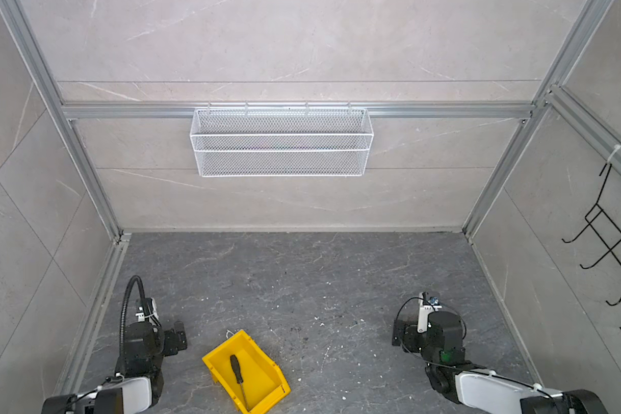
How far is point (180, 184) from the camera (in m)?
1.14
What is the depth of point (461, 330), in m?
0.70
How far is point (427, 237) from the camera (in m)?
1.23
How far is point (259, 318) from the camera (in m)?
1.02
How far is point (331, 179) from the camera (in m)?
1.11
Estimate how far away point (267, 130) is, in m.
1.00
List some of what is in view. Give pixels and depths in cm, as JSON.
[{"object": "white wire mesh basket", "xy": [233, 146], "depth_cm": 90.4}]
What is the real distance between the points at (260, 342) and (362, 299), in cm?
32.2
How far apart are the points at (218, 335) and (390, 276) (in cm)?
53.7
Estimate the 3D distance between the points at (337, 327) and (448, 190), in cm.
56.4
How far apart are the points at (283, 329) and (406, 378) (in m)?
0.33
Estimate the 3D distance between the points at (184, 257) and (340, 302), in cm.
50.1
